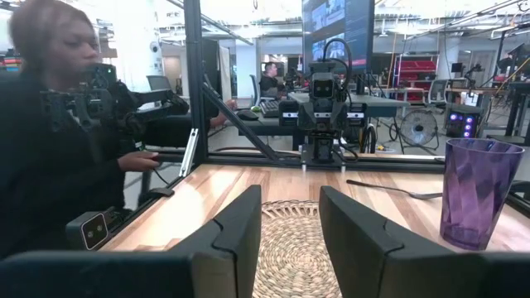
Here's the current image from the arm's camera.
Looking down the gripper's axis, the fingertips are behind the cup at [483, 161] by 9.2 inches.
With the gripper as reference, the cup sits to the right.
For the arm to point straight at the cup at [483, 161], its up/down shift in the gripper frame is 3.2 inches down.
